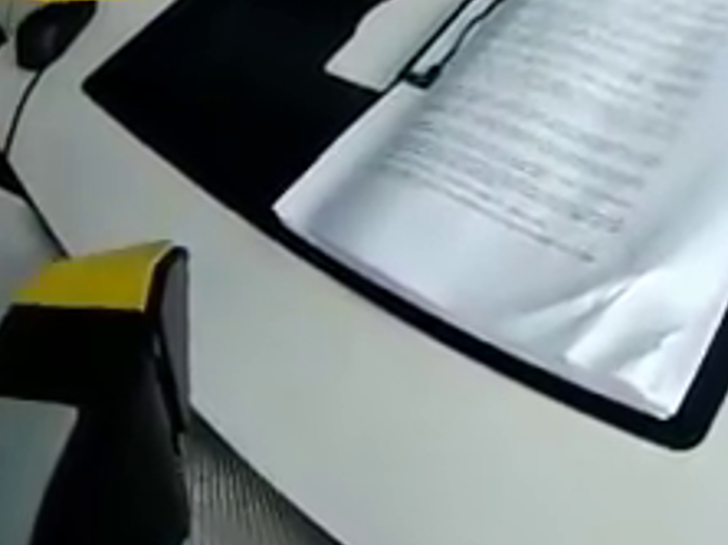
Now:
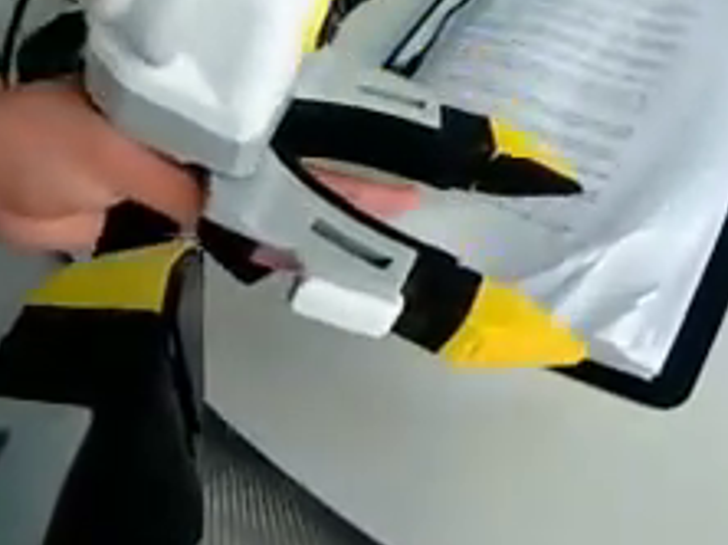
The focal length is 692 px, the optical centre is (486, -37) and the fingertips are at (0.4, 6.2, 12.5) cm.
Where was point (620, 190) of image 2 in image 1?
[644, 221]
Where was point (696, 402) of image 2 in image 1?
[711, 443]
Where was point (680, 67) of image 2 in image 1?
[709, 96]
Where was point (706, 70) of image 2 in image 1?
out of view
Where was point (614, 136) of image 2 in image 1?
[640, 164]
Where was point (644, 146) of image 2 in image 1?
[670, 176]
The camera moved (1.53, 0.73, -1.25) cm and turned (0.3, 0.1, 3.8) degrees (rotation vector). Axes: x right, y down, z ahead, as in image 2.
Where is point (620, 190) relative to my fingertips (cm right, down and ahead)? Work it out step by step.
In image 1: (644, 221)
Lens distortion: too large to triangulate
Depth by eye ≈ 28.2 cm
Right of the camera ≈ 5.7 cm
Down from the camera ≈ 9.8 cm
From the fingertips = (right, down, depth) - fingertips = (5.7, 9.8, 28.2) - (0.4, 6.2, 12.5) = (5.3, 3.6, 15.7) cm
Would the fingertips close on that exact spot? no
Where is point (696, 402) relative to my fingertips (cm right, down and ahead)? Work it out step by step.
In image 1: (711, 443)
Lens distortion: too large to triangulate
Depth by eye ≈ 20.6 cm
Right of the camera ≈ 7.6 cm
Down from the camera ≈ 15.9 cm
From the fingertips = (right, down, depth) - fingertips = (7.6, 15.9, 20.6) - (0.4, 6.2, 12.5) = (7.2, 9.7, 8.1) cm
Would the fingertips close on that exact spot? no
